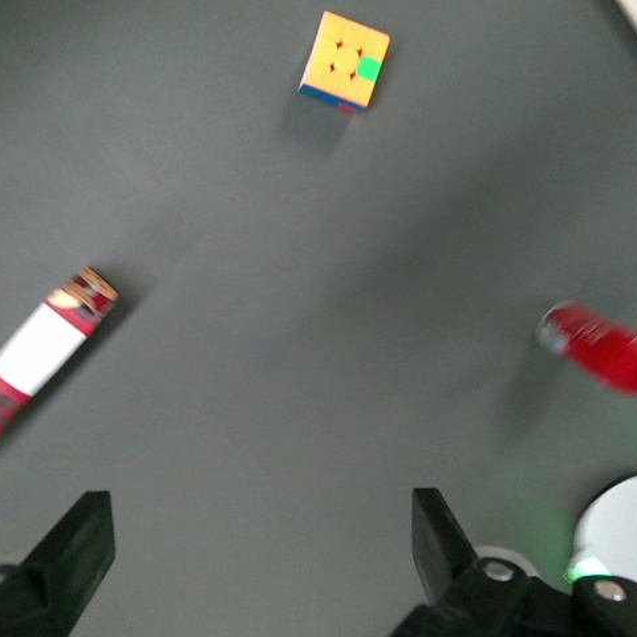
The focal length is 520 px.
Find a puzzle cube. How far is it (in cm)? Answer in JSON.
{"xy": [344, 59], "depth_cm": 42.5}
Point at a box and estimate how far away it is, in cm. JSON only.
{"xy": [7, 382], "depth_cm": 43.6}
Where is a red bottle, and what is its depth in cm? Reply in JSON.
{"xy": [621, 358], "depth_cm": 43.7}
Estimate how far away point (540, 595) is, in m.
0.101
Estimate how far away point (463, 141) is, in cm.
49.3
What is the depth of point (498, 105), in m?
0.486
